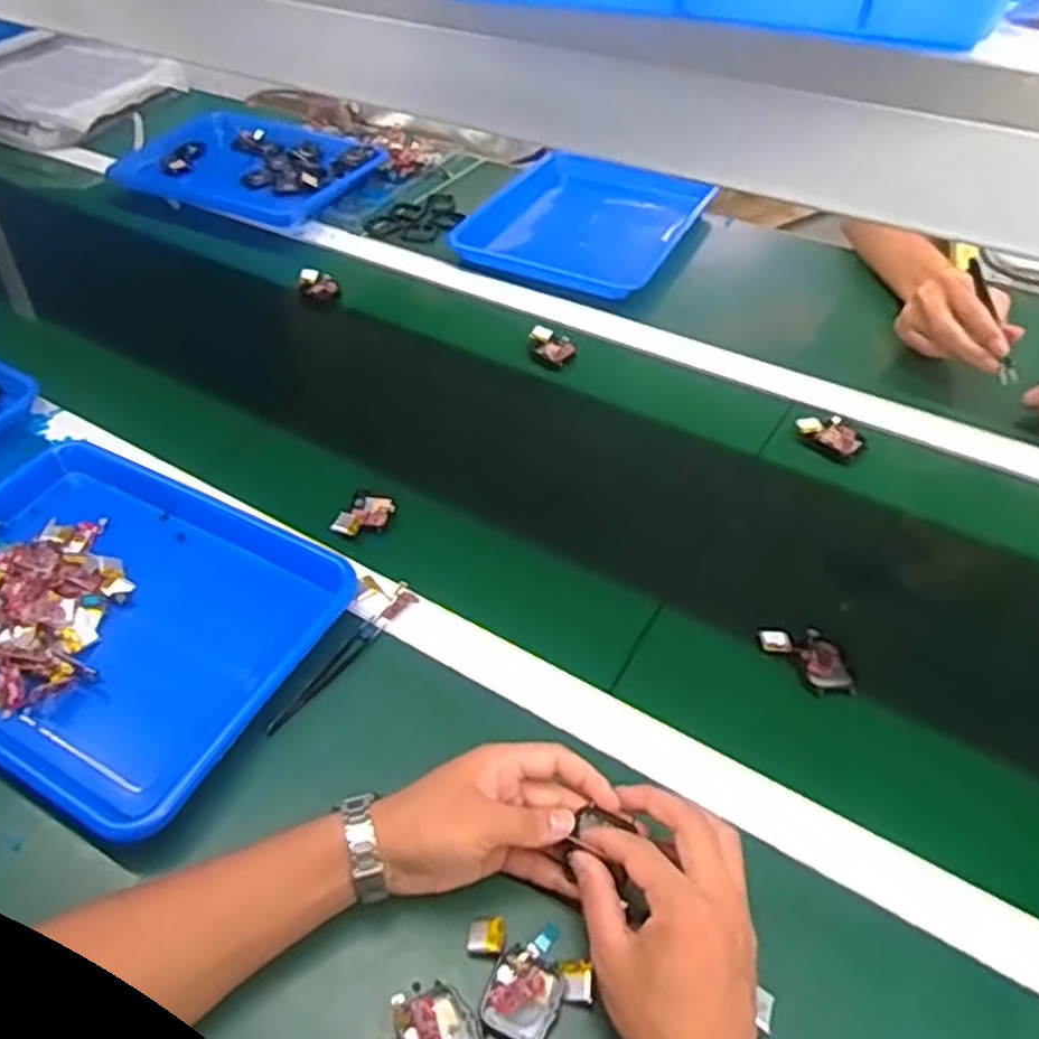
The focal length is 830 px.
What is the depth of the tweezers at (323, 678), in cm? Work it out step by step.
Edges: (378, 620), (269, 735)
Physical span parallel to the image plane ≈ 11.6 cm
Span in pixels = √((378 − 269)² + (735 − 620)²) = 158 px
Depth = focal length × physical span ÷ span in pixels = 830 × 11.6 ÷ 158 = 60.9 cm
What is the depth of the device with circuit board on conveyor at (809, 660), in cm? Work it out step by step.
Edges: (772, 628), (853, 693)
Physical span parallel to the image plane ≈ 7.5 cm
Span in pixels = √((853 − 772)² + (693 − 628)²) = 104 px
Depth = focal length × physical span ÷ span in pixels = 830 × 7.5 ÷ 104 = 59.9 cm
